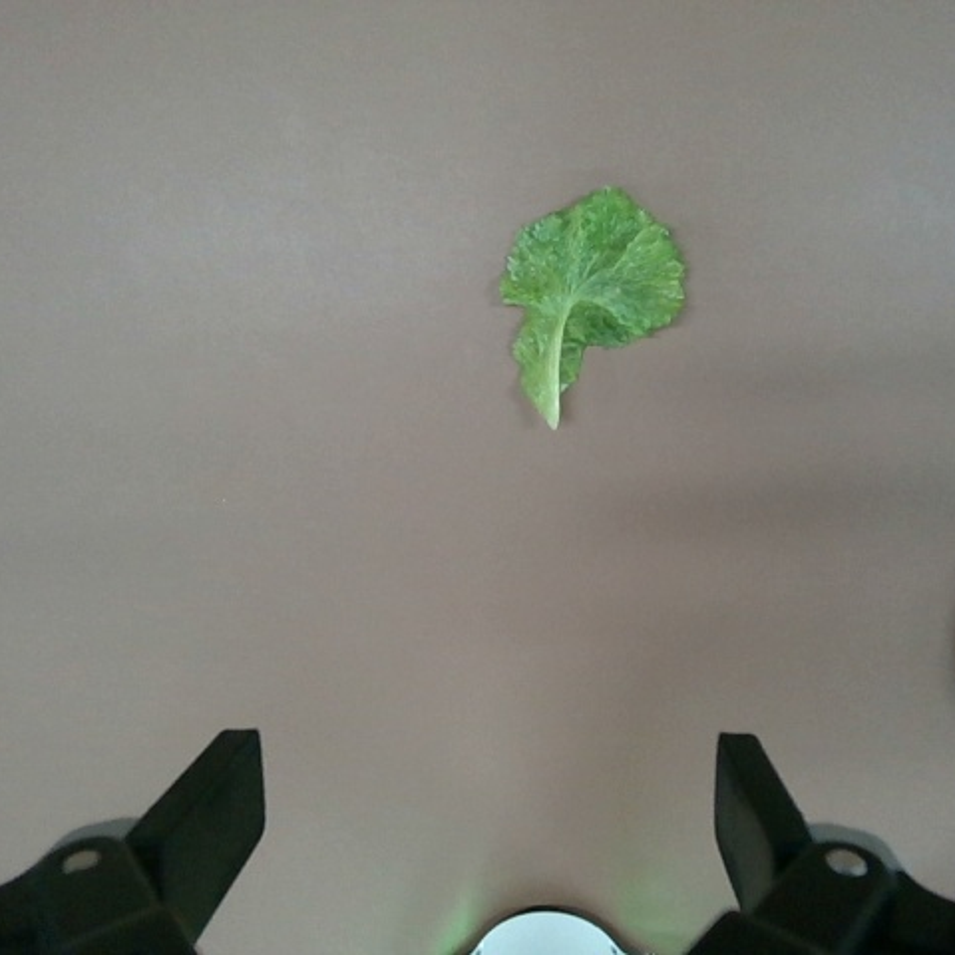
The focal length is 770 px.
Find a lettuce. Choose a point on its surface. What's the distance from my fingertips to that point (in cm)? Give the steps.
Where the fingertips would meet: pixel (489, 777), depth ≈ 16.4 cm
Lettuce: pixel (595, 269), depth ≈ 55.4 cm
Forward = object depth - fingertip depth = 55.4 - 16.4 = 39.0 cm
Right of the fingertips ≈ 5.2 cm
Down from the fingertips ≈ -21.8 cm
Total distance = √(forward² + right² + down²) = √(39.0² + 5.2² + (-21.8)²) = 45.0 cm
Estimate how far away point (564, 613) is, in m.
0.638
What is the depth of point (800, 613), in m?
0.633
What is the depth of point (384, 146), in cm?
55.2
